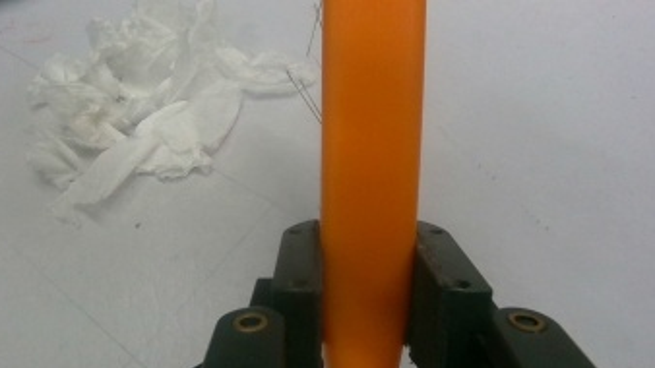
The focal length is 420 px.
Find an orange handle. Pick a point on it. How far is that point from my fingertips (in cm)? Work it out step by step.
Where the fingertips would meet: pixel (358, 256), depth ~ 11.2 cm
Orange handle: pixel (373, 28), depth ~ 8.2 cm
Ahead = object depth - fingertip depth = 8.2 - 11.2 = -3.0 cm
Right of the fingertips ~ 0.1 cm
Down from the fingertips ~ -4.6 cm
Total distance = sqrt(ahead**2 + right**2 + down**2) = sqrt((-3.0)**2 + 0.1**2 + (-4.6)**2) = 5.5 cm
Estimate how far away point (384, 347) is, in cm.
9.3
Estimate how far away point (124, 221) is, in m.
0.209
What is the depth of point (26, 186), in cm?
22.9
